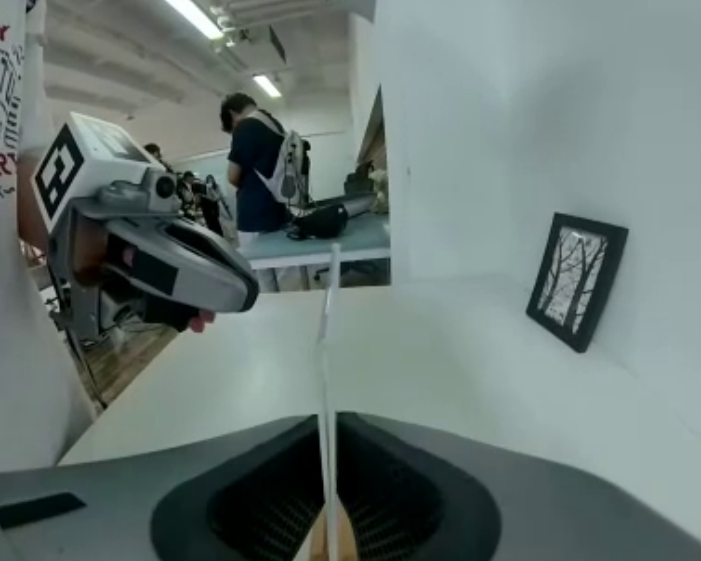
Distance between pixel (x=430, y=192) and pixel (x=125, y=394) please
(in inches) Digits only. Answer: 22.4
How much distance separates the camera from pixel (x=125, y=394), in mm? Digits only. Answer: 283
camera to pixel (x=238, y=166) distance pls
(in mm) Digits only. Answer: 1319
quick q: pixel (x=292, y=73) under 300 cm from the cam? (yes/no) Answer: No
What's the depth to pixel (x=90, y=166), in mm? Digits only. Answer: 130
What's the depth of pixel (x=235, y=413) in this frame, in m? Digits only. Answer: 0.264
